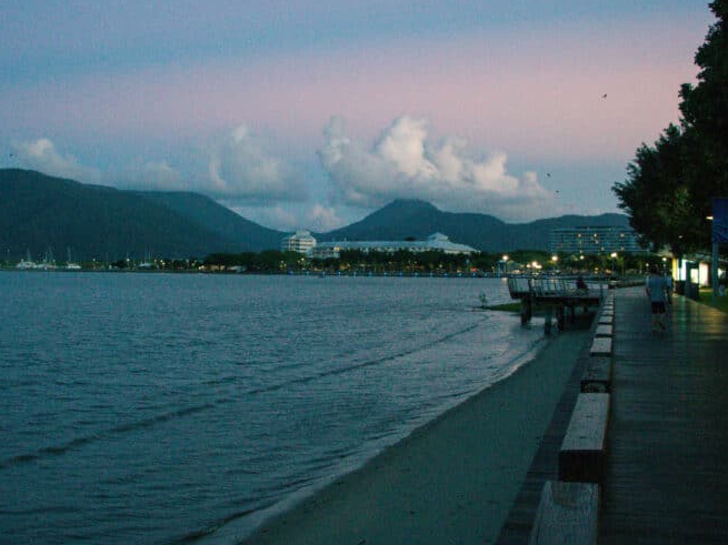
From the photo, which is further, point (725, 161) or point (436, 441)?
point (725, 161)

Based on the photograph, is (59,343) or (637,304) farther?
(637,304)

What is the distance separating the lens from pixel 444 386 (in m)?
23.7

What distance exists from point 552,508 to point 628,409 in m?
6.39

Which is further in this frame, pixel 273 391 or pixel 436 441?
pixel 273 391

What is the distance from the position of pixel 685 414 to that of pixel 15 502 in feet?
26.8

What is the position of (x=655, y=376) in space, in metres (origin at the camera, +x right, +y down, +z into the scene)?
(4.77, 1.71, 15.67)

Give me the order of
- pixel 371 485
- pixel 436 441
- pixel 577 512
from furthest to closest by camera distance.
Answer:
pixel 436 441 > pixel 371 485 > pixel 577 512

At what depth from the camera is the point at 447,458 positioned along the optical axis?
12625 mm

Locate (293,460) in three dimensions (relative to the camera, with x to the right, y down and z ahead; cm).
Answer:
(-103, 276, 1399)

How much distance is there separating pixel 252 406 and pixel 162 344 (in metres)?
18.4

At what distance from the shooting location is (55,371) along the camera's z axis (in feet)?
89.8

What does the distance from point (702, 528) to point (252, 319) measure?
52.8m

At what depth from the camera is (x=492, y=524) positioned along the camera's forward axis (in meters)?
8.58

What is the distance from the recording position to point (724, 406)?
12173 mm

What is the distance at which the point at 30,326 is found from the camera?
48.5 metres

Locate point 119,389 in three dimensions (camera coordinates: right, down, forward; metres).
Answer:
(-6.04, 2.88, 23.41)

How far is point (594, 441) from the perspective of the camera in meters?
7.58

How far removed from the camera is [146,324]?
168 ft

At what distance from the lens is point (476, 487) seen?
411 inches

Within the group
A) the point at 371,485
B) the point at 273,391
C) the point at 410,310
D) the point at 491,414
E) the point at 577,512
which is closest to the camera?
the point at 577,512

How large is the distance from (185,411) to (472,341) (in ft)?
75.4

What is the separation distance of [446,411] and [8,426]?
817 centimetres
